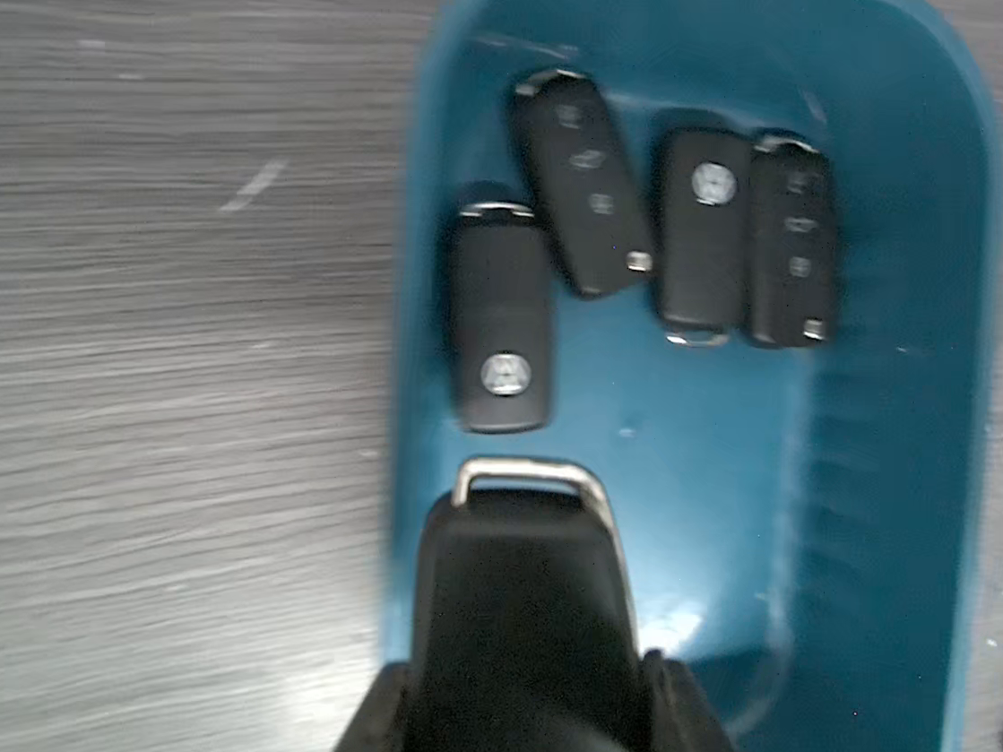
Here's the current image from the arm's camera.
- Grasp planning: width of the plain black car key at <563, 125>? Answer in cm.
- 3.1 centimetres
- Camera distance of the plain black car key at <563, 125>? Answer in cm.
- 18.0 centimetres
